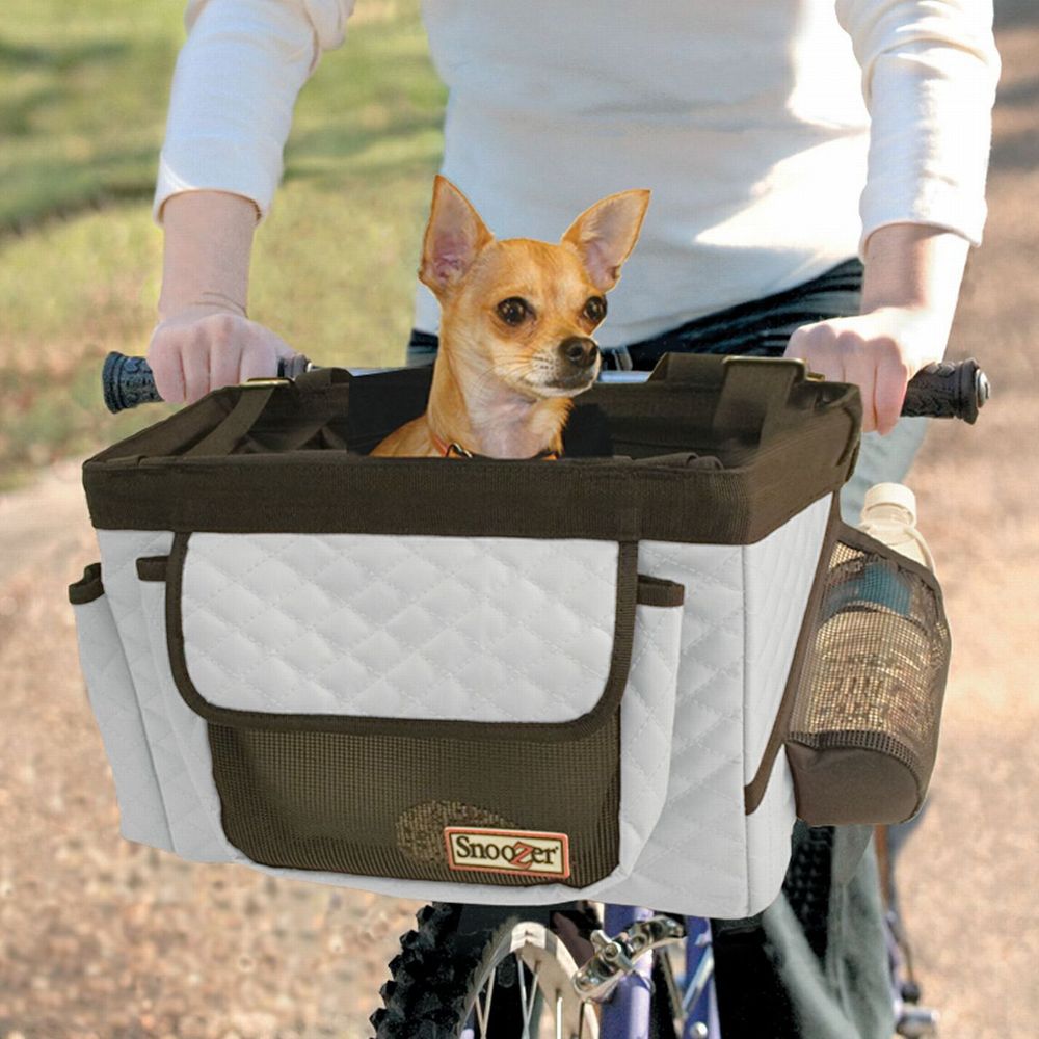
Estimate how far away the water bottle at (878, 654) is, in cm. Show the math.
Edges: (898, 484), (848, 824)
Physical span: about 17.6 cm
Span in pixels = sqrt((898 - 848)^2 + (824 - 484)^2) = 344 px
Focal length: about 3800 px
Depth = focal length * physical span / span in pixels = 3800 * 17.6 / 344 = 194.4 cm
